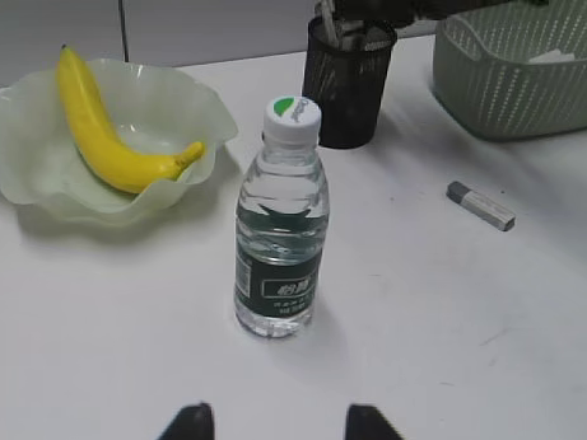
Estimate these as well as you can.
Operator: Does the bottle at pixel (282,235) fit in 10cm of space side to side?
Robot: yes
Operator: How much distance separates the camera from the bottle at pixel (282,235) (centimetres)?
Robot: 37.8cm
